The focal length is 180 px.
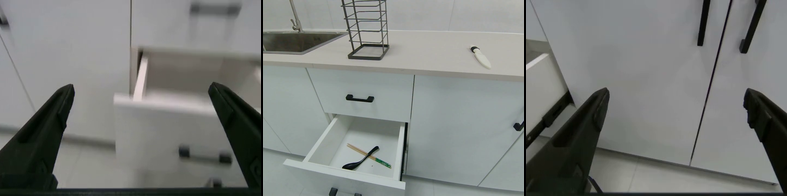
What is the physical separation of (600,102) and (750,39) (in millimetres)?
295

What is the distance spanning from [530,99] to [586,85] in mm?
133

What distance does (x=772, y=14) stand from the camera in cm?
28.5

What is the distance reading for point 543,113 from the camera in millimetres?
484

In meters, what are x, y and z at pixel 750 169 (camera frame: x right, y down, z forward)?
(0.339, 0.260, 0.617)

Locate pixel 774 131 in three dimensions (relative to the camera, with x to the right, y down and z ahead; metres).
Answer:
(0.060, 0.017, 0.086)

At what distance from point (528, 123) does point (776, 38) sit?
0.577m

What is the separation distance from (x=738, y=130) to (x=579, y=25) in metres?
0.480

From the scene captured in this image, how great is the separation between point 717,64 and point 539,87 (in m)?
0.441

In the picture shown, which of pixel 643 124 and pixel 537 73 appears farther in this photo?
pixel 643 124

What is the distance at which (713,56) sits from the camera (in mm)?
360

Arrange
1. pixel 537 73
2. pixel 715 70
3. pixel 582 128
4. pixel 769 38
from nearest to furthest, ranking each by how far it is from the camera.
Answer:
pixel 582 128, pixel 769 38, pixel 715 70, pixel 537 73

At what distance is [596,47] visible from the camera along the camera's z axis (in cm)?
40.7

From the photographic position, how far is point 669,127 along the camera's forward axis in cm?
54.9

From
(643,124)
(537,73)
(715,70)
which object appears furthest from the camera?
(643,124)

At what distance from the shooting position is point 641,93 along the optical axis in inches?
18.61

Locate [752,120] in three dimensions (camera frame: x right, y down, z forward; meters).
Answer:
(0.060, 0.014, 0.106)

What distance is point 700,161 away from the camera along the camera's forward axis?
2.138ft

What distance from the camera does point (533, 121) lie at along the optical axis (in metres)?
0.457

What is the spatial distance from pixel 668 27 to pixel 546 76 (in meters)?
0.352

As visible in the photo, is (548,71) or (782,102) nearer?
(782,102)

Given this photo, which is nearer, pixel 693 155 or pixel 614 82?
pixel 614 82

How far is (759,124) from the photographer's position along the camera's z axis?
0.326 ft
